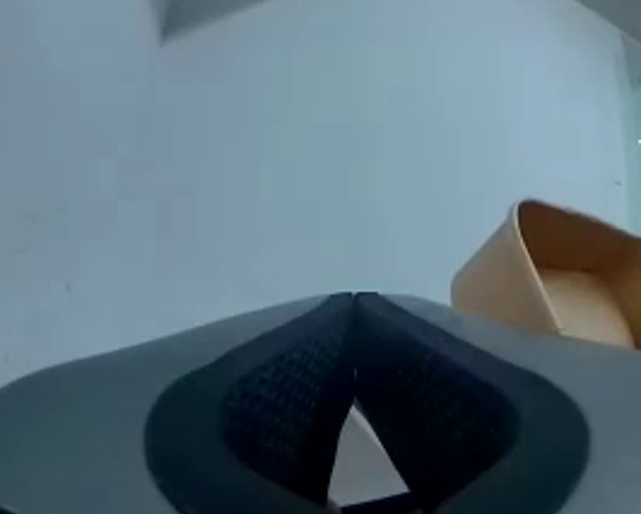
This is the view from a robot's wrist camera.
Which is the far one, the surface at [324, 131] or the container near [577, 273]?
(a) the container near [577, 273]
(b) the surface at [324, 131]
b

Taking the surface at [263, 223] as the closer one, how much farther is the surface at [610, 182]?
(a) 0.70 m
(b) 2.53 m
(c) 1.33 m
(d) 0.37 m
a

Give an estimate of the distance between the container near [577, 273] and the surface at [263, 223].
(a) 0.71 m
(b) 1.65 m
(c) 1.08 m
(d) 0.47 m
c

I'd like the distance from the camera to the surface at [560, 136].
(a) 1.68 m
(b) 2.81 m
a

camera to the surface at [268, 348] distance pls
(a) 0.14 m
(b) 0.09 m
b

